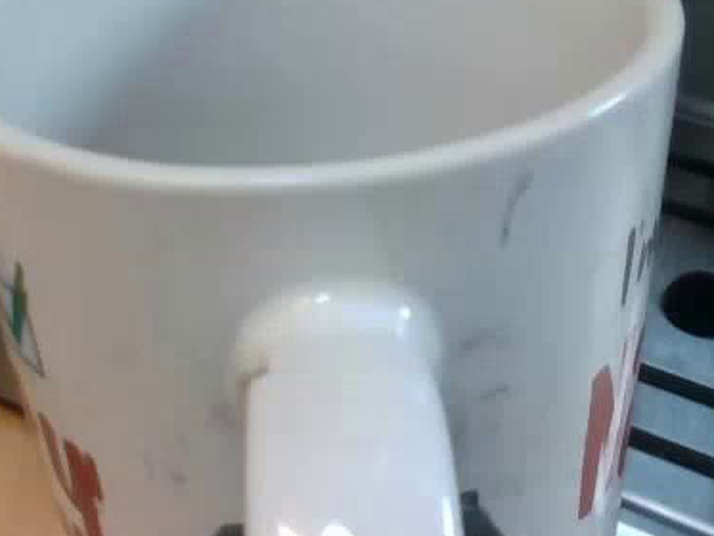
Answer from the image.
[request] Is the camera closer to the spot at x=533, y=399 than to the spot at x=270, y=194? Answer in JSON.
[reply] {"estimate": false}
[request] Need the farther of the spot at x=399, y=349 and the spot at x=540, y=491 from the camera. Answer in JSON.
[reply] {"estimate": "spot at x=540, y=491"}
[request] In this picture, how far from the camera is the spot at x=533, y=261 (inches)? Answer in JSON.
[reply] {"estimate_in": 4.6}
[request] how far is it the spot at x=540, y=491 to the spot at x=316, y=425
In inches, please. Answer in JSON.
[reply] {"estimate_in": 2.1}
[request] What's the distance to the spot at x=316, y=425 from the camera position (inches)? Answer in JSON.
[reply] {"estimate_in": 3.7}
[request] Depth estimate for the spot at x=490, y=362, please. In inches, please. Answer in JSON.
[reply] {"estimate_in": 4.7}
